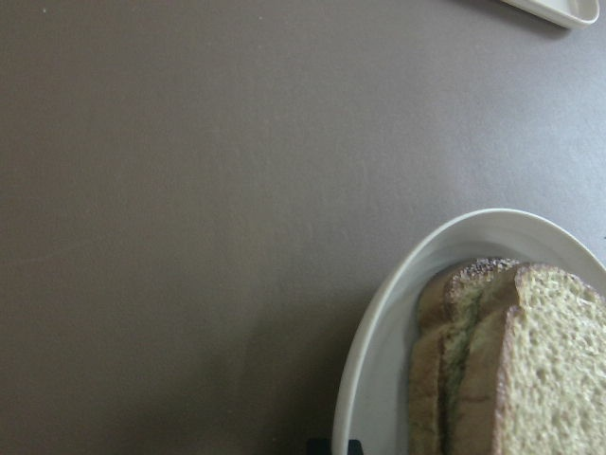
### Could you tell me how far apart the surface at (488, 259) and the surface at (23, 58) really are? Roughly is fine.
They're about 21 cm apart.

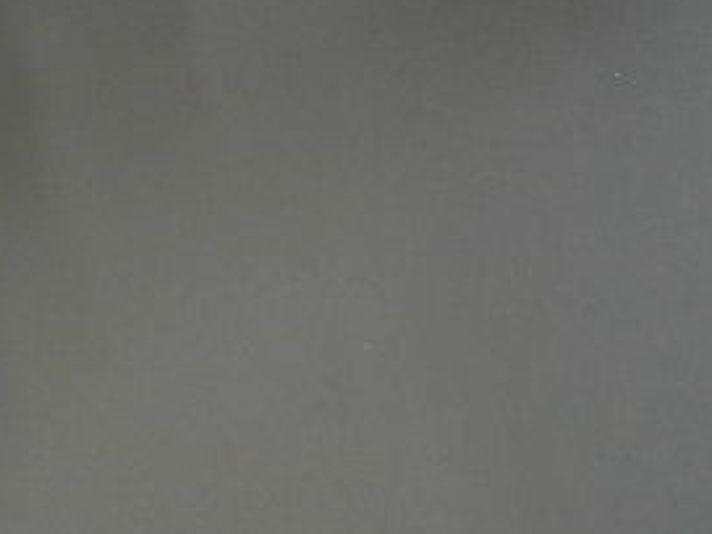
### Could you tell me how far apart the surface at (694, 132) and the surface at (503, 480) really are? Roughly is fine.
They're about 13 cm apart.

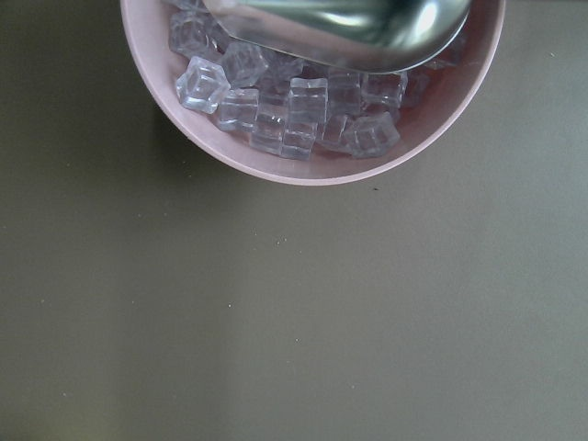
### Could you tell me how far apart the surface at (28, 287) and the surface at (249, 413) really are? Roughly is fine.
They're about 20 cm apart.

